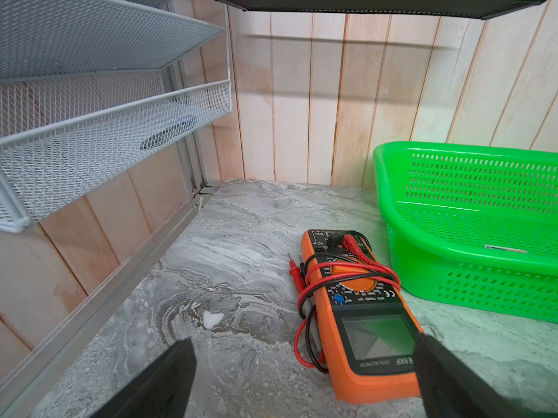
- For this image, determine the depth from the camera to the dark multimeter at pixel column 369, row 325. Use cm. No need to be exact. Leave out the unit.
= 18
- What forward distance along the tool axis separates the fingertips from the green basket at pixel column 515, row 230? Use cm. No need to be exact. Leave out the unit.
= 24
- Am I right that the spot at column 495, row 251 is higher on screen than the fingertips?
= yes
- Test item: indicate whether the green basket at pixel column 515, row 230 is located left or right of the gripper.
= right
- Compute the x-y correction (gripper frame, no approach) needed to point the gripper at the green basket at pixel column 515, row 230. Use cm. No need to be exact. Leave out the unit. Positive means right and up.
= (32, -9)
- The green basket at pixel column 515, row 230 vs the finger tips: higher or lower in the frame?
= higher
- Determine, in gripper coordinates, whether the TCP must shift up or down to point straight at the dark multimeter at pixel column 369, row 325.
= down
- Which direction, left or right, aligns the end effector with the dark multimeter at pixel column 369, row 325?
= right
